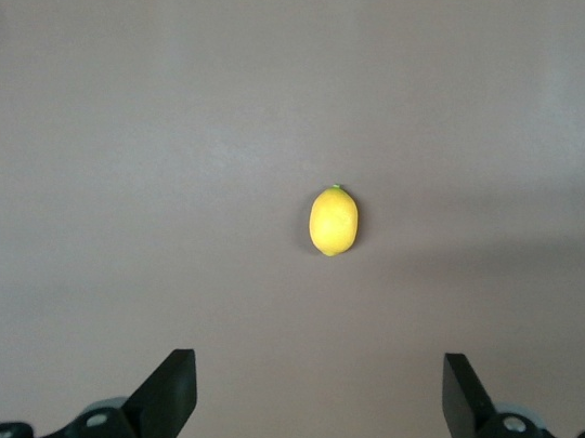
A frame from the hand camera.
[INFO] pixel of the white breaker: not visible
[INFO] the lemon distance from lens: 52.2cm
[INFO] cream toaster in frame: no
